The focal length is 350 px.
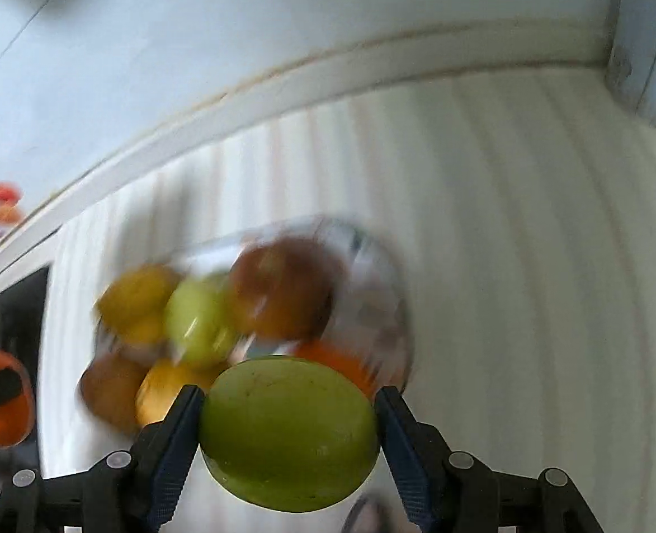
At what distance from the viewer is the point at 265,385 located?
94 mm

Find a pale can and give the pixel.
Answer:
(643, 35)

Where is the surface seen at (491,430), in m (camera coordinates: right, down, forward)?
(0.103, 0.095, 0.176)

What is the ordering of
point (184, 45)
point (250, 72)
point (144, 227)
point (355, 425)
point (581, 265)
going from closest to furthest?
1. point (355, 425)
2. point (581, 265)
3. point (184, 45)
4. point (250, 72)
5. point (144, 227)

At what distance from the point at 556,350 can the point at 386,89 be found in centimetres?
25.0

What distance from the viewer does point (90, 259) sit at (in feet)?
1.127

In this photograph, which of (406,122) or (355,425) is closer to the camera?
(355,425)

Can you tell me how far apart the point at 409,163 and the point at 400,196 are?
1.17 inches

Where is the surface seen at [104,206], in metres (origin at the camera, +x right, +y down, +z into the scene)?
(-0.279, -0.084, 0.367)

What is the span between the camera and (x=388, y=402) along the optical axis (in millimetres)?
97

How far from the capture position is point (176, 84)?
0.865ft

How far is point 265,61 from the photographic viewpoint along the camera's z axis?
10.32 inches

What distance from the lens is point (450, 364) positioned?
0.649ft

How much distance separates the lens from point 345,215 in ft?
0.831

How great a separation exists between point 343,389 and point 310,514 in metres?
0.158

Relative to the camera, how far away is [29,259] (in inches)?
16.42

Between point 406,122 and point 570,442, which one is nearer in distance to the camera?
point 570,442

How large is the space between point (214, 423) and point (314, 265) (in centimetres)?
11.3

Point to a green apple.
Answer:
(288, 435)
